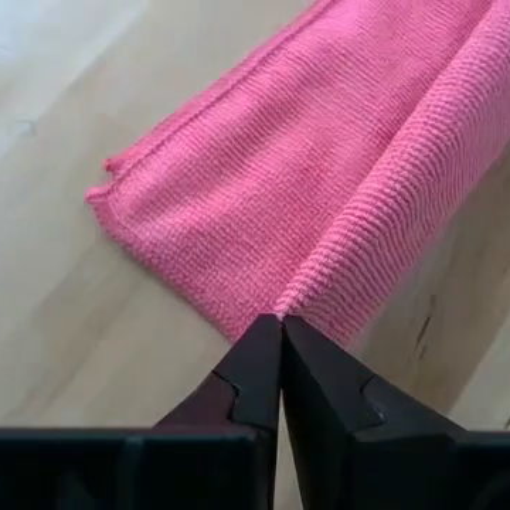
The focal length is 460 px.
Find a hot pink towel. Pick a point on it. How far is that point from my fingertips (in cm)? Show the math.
Where the fingertips would meet: pixel (288, 339), depth: about 11.0 cm
Hot pink towel: pixel (281, 197), depth: about 16.0 cm
Forward = object depth - fingertip depth = 16.0 - 11.0 = 5.0 cm
Right of the fingertips: about 0.2 cm
Down from the fingertips: about -4.1 cm
Straight-line distance = sqrt(forward^2 + right^2 + down^2) = sqrt(5.0^2 + 0.2^2 + (-4.1)^2) = 6.5 cm
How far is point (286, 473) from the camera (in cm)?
14.8
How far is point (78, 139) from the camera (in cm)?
16.5
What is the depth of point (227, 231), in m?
0.156
